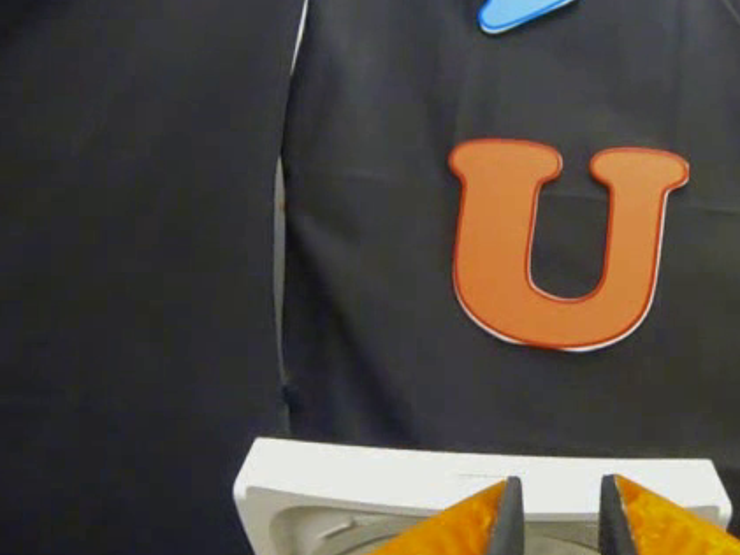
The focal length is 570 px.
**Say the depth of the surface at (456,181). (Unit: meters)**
0.748 meters, roughly.

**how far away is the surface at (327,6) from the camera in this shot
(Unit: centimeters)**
Depth: 80.3 centimeters.

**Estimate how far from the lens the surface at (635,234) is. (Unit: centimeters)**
About 62.9 centimeters.

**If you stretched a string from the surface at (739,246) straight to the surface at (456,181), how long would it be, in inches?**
Looks like 15.2 inches.

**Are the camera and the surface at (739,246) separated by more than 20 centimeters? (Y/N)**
Y

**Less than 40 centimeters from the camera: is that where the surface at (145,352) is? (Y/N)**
N

